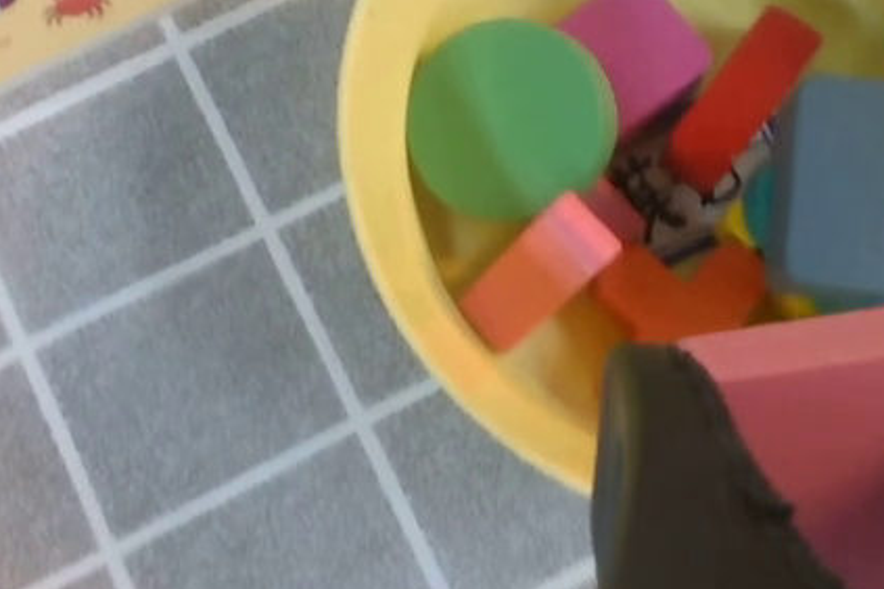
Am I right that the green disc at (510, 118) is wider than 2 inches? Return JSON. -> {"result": false}
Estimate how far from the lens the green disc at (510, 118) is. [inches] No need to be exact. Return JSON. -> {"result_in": 8}
